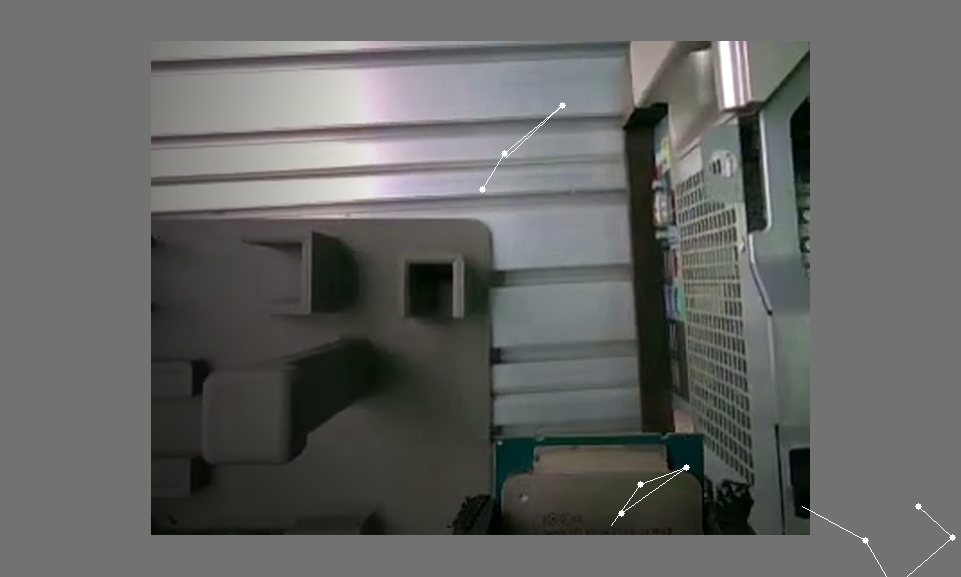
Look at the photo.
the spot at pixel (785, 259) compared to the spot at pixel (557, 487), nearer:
The spot at pixel (557, 487).
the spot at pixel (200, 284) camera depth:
378 millimetres.
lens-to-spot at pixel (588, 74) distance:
369 millimetres.
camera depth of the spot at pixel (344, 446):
373 millimetres.
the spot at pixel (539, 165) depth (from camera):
372 millimetres.
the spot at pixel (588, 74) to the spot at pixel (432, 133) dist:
88 millimetres.
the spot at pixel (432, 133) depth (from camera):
376 millimetres.
